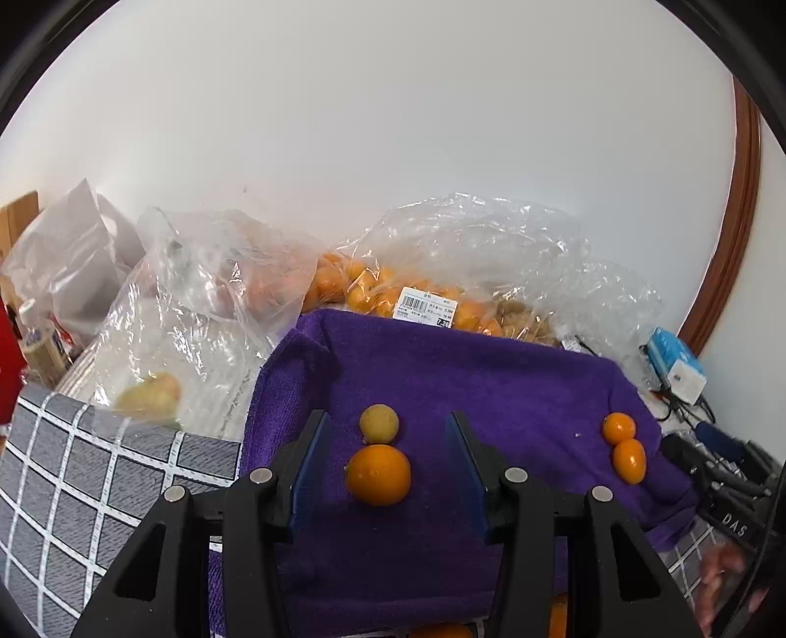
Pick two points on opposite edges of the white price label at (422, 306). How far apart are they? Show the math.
True size: about 5.8 cm
Endpoints: (396, 302), (455, 313)
Apparent size = sqrt((455 - 396)^2 + (313 - 302)^2) = 60 px
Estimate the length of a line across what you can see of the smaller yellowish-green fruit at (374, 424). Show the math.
True size: about 2.4 cm
Endpoints: (359, 424), (399, 424)
Apparent size = 399 - 359 = 40 px
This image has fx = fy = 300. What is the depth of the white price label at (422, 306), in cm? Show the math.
Distance from the camera = focal length * true size / apparent size = 300 * 5.8 / 60 = 29.0 cm
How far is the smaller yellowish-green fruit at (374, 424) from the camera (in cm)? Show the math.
Distance from the camera = focal length * true size / apparent size = 300 * 2.4 / 40 = 18.0 cm
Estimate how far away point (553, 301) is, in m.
0.321
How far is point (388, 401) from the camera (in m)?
0.215
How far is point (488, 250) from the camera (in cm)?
32.9
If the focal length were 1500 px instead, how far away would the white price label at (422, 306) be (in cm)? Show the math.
Distance from the camera = focal length * true size / apparent size = 1500 * 5.8 / 60 = 145.0 cm
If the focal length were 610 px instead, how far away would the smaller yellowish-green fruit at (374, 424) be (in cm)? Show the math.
Distance from the camera = focal length * true size / apparent size = 610 * 2.4 / 40 = 36.6 cm
